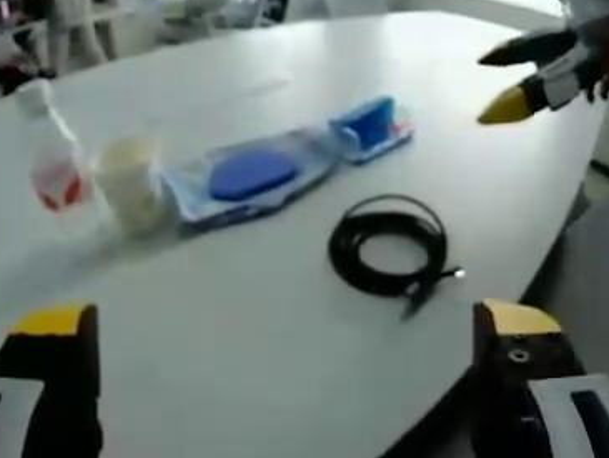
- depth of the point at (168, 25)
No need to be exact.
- Looks like 265 cm.
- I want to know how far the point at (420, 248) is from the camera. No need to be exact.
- The camera is 33 cm from the point at (420, 248).
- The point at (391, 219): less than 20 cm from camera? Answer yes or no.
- no
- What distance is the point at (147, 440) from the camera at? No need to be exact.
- Estimated at 19 cm.
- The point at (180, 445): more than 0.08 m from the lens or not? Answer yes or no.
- yes
